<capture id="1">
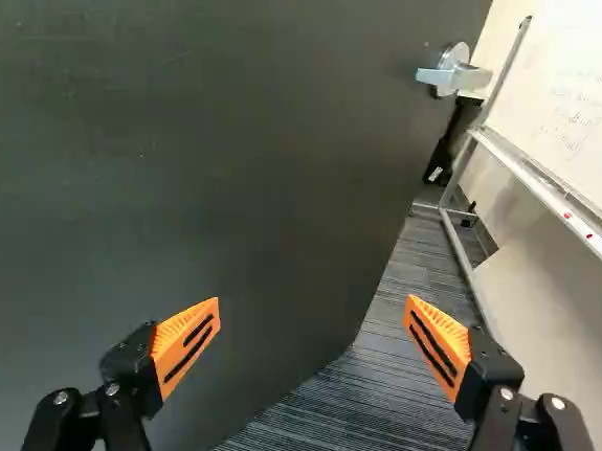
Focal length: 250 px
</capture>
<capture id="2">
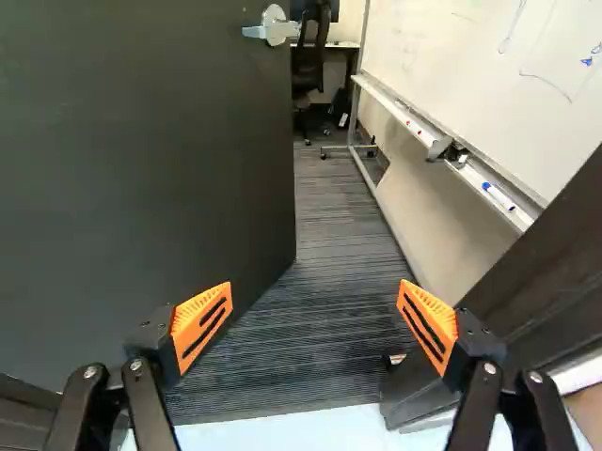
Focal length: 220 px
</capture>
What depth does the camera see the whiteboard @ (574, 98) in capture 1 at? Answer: Approximately 89.7cm
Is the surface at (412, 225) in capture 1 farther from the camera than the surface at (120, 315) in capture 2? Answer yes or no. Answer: Yes
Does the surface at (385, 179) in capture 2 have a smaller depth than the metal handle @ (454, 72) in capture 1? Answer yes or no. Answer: No
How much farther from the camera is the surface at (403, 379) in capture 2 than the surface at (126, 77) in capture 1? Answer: 42.9cm
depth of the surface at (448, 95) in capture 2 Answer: Approximately 82.2cm
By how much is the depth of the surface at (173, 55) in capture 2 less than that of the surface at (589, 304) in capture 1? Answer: 35.0cm
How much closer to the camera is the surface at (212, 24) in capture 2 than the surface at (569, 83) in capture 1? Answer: 49.1cm
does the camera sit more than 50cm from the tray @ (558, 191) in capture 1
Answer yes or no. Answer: Yes
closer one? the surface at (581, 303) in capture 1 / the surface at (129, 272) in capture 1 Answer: The surface at (129, 272) in capture 1
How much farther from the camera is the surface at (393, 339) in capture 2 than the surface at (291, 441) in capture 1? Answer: 24.0cm
